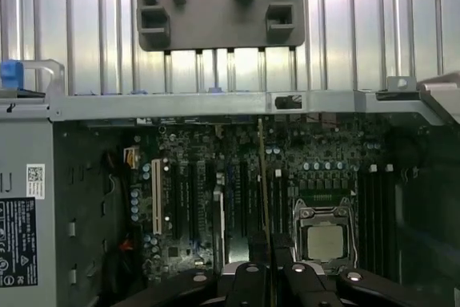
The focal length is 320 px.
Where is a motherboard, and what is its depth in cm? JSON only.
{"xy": [198, 169], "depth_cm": 38.0}
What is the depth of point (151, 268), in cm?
37.5
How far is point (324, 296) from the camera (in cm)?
9.3
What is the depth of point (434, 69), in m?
0.42
